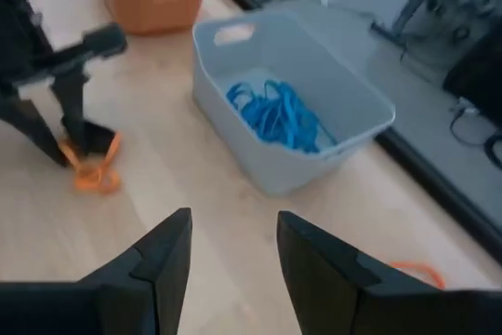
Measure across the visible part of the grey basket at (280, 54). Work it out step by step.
Physical size: about 15.3 cm
Opposite edges: (217, 132), (326, 50)
Size in the image = sqrt((326 - 217)^2 + (132 - 50)^2) = 136 px
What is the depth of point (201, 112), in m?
0.361
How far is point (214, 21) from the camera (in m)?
0.327
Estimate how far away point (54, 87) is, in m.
0.251
